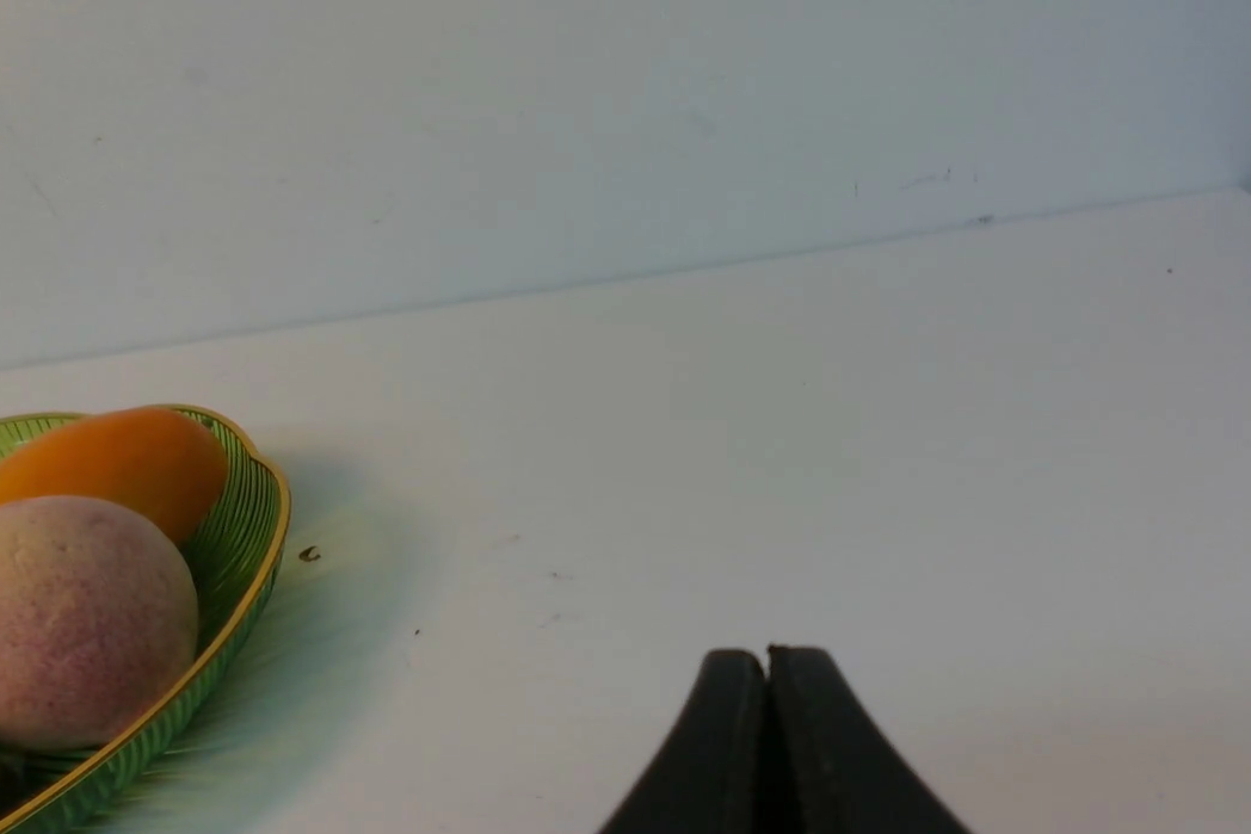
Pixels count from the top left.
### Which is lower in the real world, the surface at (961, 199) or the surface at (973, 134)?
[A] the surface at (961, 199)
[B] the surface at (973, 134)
A

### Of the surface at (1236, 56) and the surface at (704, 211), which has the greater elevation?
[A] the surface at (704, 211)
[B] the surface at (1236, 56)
B

